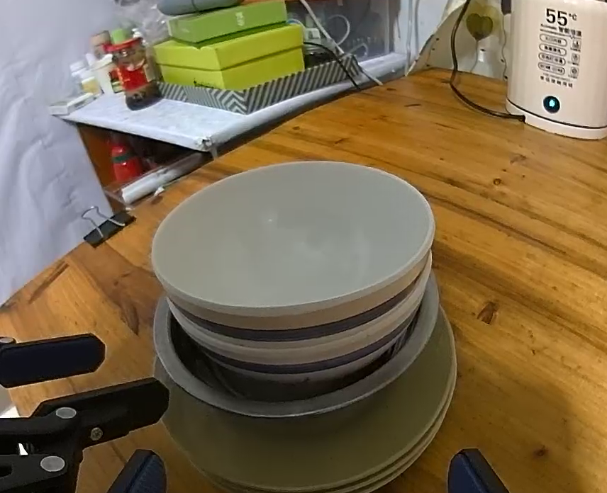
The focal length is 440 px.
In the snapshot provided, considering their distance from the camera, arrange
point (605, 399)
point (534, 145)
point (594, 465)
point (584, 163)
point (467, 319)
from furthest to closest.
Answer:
point (534, 145)
point (584, 163)
point (467, 319)
point (605, 399)
point (594, 465)

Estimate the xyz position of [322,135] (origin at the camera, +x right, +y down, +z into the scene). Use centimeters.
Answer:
(2.1, -12.7, 48.6)

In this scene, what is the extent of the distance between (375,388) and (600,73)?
1.578ft

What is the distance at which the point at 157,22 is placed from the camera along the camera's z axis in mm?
794

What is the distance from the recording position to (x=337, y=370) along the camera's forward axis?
0.147 meters

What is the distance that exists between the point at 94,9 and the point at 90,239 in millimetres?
907

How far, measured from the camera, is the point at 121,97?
0.887 m

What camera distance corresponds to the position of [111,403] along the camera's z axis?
5.32 inches

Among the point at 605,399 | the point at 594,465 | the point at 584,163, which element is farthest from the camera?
the point at 584,163

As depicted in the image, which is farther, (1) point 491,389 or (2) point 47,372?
(1) point 491,389

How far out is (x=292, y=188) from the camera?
209mm

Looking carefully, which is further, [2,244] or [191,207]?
[2,244]

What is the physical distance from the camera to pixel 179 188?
43.9 cm

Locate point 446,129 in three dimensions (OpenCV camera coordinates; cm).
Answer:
(16.0, -14.0, 47.0)

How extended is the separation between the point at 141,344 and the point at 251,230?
5.17 inches

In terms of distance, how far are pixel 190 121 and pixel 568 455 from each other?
0.614 meters

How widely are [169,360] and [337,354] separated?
74 millimetres

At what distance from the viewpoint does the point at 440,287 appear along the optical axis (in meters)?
0.271

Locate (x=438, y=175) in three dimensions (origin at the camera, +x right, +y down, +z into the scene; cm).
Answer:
(12.3, -6.9, 38.6)

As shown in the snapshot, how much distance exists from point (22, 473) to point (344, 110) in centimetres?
53.3

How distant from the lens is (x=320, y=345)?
137 mm

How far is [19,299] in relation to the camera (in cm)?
34.0
